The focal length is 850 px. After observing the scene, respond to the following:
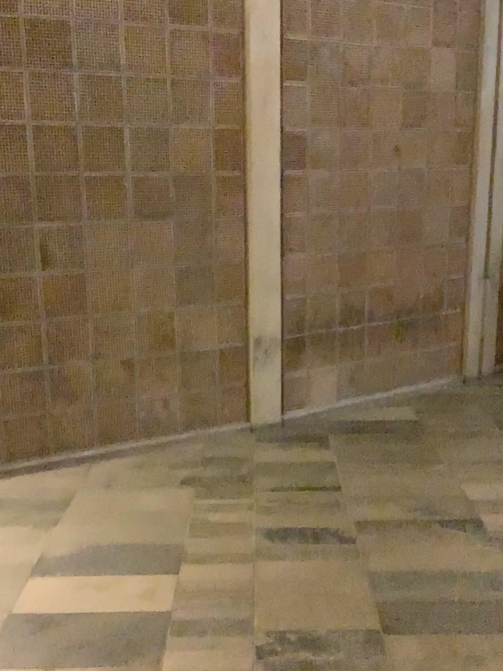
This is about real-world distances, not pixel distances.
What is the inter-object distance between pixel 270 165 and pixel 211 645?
2931mm

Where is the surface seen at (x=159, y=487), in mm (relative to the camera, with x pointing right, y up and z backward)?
(-471, -777, -4343)

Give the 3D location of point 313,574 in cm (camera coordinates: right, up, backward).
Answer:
(25, -97, -341)

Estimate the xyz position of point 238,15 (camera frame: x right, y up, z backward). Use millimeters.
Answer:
(-70, 1784, -4754)

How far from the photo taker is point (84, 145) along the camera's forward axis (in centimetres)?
447

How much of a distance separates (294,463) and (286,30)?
2.49m

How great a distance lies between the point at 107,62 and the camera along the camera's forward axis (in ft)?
14.6

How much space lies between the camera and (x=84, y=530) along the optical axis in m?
3.84

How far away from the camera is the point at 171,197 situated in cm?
475

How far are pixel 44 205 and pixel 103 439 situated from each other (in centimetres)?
135

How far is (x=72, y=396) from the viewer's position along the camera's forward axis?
185 inches

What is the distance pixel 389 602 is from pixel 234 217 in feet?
8.33

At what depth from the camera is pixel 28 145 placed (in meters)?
4.33

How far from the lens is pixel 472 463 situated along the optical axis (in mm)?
4564

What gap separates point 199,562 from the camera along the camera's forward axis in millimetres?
3530

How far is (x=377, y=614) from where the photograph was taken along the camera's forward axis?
3.10 m
